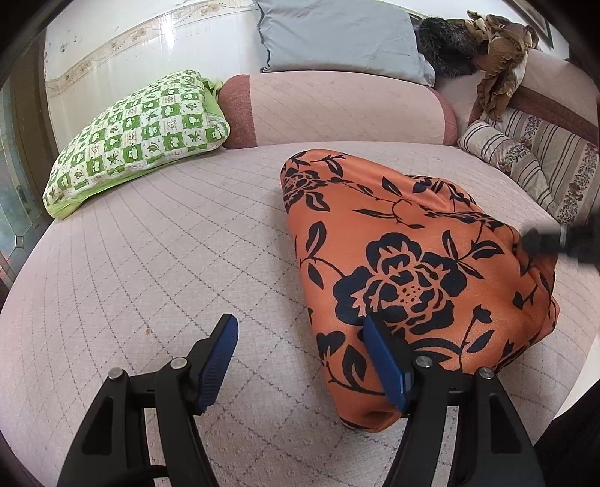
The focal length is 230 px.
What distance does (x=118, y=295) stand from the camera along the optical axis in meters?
0.188

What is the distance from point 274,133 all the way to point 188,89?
10.29 inches

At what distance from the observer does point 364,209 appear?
0.554ft

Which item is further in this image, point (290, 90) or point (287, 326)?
point (290, 90)

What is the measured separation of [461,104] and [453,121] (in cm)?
11.2

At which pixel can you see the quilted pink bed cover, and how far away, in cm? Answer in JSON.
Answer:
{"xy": [149, 262], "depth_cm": 22.4}

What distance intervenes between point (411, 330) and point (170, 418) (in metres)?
0.110

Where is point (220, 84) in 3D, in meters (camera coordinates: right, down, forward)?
(-0.247, -0.548, 0.544)

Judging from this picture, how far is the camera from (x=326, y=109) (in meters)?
0.526

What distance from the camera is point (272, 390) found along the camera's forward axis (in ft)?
0.435

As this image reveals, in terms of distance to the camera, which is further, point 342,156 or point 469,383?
point 342,156

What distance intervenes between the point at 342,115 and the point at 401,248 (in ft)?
1.844

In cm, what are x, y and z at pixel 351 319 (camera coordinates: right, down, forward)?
(2.8, 3.3, 11.9)

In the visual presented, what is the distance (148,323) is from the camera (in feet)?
0.546

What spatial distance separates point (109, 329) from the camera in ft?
0.512

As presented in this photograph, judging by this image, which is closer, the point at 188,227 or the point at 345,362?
the point at 345,362

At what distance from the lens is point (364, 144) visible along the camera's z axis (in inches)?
20.18

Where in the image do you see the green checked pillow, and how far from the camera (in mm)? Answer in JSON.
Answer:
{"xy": [138, 131], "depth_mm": 350}

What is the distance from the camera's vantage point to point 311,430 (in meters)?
0.111
